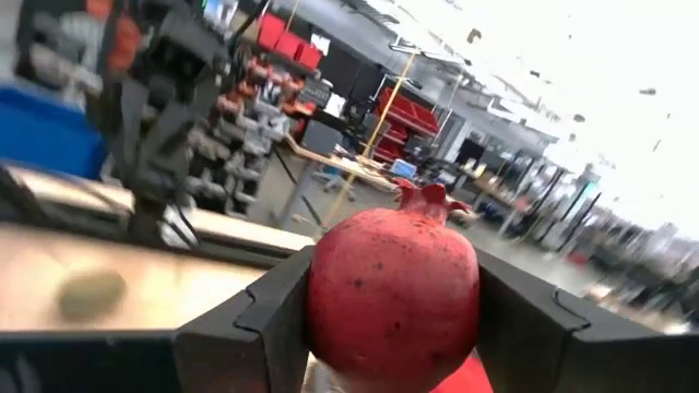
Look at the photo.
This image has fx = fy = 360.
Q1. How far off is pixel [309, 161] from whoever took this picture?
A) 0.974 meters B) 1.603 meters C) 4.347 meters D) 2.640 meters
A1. D

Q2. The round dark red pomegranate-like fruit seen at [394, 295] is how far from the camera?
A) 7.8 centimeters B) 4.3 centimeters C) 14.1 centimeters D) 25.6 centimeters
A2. A

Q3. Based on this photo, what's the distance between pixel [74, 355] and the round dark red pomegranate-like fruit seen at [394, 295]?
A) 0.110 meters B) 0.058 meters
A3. B

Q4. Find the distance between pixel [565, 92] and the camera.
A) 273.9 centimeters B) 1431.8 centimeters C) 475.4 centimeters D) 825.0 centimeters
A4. C

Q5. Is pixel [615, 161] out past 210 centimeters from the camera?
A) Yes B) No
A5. A

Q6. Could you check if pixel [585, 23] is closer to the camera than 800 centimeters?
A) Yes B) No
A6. A

